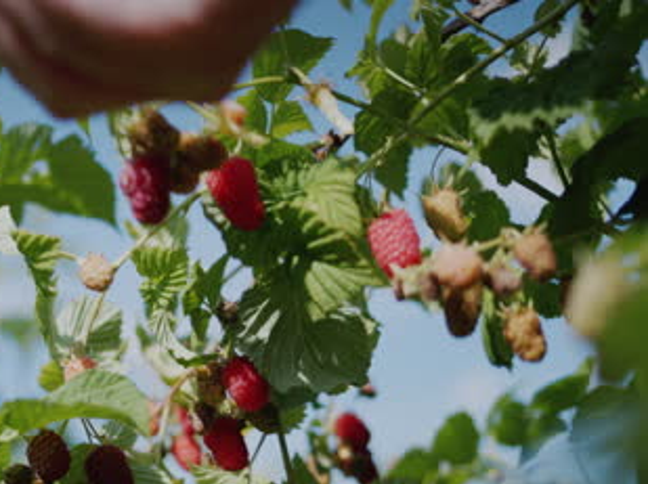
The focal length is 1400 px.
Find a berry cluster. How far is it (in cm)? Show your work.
Pixel: (466, 269)
Opposite edges: (374, 221), (542, 327)
Size in the image = √((542 - 374)² + (327 - 221)²) = 199 px
Actual size ≈ 5.8 cm
Depth = focal length · actual size / size in the image = 1400 · 5.8 / 199 = 40.8 cm
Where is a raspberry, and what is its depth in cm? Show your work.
Pixel: (238, 193)
Opposite edges: (225, 162), (254, 229)
Size in the image = √((254 - 225)² + (229 - 162)²) = 73 px
Actual size ≈ 2.3 cm
Depth = focal length · actual size / size in the image = 1400 · 2.3 / 73 = 44.1 cm
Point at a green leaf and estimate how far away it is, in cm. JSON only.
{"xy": [76, 405], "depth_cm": 44.1}
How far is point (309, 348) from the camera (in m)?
0.473
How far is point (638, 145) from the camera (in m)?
0.441
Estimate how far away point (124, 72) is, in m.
0.293
